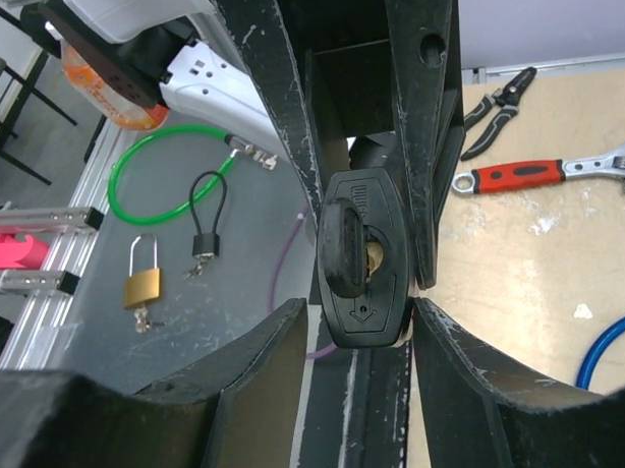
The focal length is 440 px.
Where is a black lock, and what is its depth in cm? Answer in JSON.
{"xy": [365, 256], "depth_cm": 12.5}
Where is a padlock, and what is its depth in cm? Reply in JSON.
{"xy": [144, 282], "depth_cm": 60.7}
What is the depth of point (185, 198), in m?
0.670
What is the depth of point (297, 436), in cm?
47.5
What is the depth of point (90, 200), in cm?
73.0
